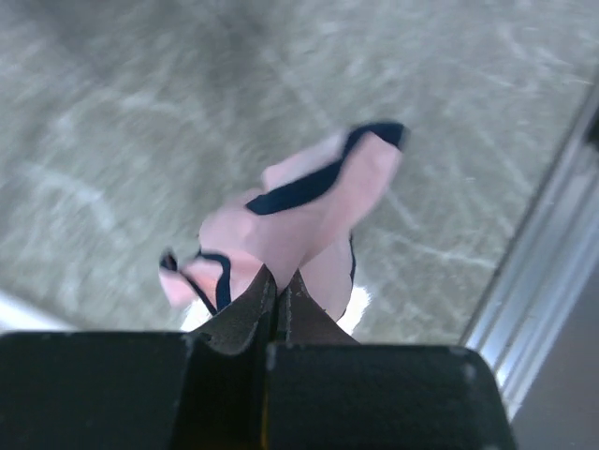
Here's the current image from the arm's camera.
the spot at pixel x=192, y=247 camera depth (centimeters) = 41
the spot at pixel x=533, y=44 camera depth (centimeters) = 41
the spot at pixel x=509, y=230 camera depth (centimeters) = 41
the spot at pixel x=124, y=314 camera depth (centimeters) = 41
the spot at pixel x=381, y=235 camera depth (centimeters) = 41
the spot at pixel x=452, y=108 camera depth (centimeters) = 41
